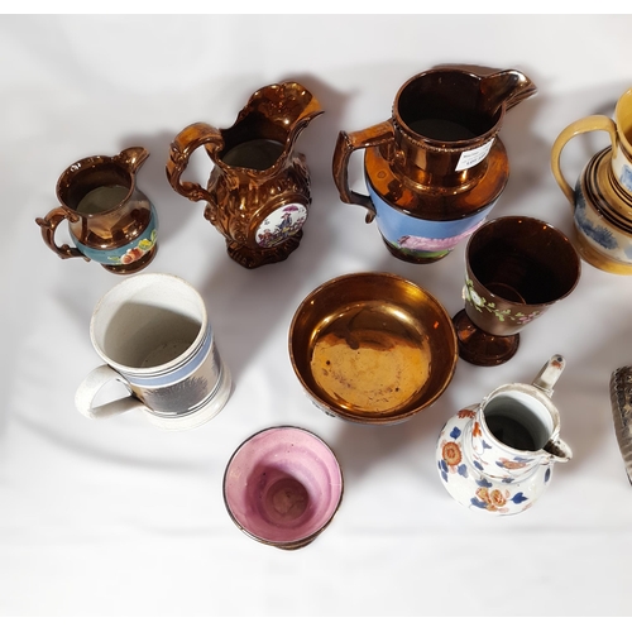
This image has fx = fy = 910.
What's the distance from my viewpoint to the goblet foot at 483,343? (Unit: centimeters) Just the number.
80.3
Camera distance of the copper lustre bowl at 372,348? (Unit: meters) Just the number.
0.814
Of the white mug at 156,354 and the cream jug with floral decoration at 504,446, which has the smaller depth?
cream jug with floral decoration
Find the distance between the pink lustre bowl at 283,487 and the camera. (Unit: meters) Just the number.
0.737
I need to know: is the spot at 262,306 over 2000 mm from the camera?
nope
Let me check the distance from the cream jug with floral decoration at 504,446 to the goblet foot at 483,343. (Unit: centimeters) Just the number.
16.5
